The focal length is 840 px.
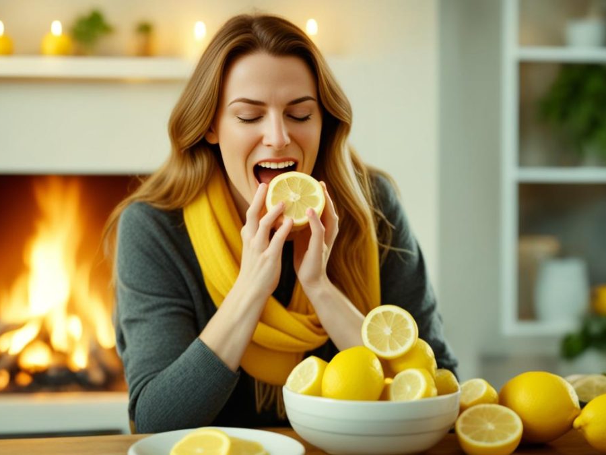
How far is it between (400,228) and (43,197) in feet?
6.18

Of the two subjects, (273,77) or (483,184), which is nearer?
(273,77)

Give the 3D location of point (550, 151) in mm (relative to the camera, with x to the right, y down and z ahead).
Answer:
(901, -277, 3067)

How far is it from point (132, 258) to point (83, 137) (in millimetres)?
1378

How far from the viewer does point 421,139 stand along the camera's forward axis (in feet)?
9.69

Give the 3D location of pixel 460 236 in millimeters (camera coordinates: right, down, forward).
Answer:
(564, 34, 3003)

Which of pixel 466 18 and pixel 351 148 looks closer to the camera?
pixel 351 148

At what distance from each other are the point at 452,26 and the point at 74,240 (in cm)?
164

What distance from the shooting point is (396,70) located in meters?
2.94

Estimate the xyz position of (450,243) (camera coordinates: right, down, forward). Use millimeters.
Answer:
(525, 55, 3001)

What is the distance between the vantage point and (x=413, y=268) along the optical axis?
71.0 inches

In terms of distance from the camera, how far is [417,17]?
2944 millimetres

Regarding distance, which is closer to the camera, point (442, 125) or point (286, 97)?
point (286, 97)

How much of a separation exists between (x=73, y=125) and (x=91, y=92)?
0.13m

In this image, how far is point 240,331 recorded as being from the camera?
1.40 metres

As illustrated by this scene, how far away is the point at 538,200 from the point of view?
3.10 metres

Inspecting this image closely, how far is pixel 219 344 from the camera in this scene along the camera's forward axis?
1.39m

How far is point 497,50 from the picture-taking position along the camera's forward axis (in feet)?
9.72

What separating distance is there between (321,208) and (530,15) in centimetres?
198

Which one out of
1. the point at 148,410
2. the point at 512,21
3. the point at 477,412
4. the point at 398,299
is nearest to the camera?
the point at 477,412

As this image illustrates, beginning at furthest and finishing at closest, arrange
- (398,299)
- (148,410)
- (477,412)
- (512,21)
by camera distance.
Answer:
(512,21)
(398,299)
(148,410)
(477,412)

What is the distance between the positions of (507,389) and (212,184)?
851 mm

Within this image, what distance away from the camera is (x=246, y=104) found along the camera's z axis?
154 centimetres
